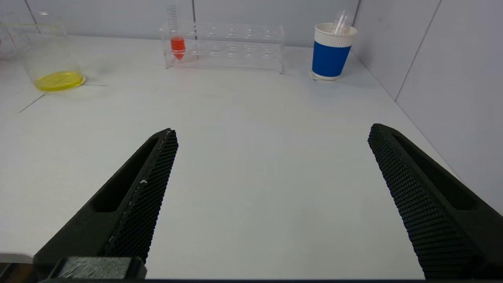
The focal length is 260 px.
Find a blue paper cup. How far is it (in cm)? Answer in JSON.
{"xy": [332, 44], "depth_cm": 45.4}
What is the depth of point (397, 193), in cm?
10.0
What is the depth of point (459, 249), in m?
0.069
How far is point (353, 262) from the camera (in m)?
0.219
